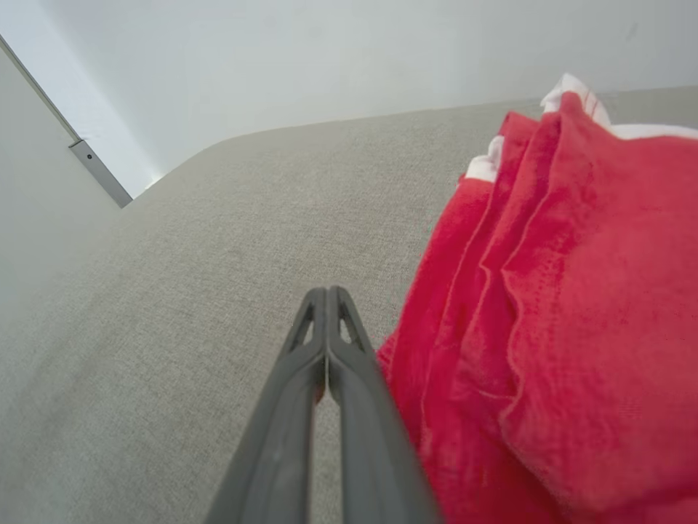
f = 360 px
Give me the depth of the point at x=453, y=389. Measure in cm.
10.0 cm.
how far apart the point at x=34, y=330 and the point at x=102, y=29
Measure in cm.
76.3 cm.
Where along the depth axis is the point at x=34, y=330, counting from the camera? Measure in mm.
309 mm.
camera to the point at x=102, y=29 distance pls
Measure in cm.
76.1 cm.
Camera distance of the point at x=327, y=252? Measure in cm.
21.3 cm.
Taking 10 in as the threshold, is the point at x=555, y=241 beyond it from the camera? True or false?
False.
